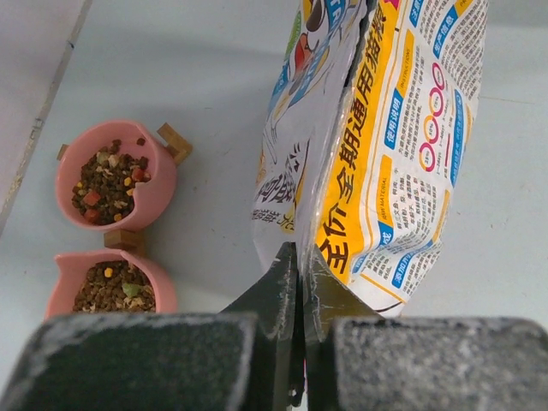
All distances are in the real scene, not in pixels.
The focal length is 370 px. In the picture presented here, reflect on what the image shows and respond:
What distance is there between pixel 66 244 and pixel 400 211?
0.432m

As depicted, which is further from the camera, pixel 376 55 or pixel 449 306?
pixel 449 306

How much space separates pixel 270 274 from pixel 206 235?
12.96 inches

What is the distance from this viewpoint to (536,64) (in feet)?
1.254

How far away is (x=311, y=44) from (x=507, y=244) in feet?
0.900

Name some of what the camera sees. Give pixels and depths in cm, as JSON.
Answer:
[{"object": "thin cat-food bag", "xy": [394, 145], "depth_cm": 19.4}]

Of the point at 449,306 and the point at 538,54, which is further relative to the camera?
the point at 538,54

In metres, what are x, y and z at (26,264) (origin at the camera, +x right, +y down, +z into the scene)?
(-0.308, 0.073, 0.485)

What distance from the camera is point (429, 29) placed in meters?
0.218

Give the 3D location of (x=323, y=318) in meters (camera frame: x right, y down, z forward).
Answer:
(0.010, 0.024, 0.076)

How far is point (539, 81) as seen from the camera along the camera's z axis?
0.377 metres

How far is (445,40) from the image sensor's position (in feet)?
0.756

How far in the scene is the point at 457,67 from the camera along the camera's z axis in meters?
0.245

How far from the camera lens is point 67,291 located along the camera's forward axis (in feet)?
1.325

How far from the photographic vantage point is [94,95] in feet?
1.742

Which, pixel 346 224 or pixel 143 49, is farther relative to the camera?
pixel 143 49

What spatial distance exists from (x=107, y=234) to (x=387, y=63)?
340mm

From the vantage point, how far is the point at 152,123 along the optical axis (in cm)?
49.1
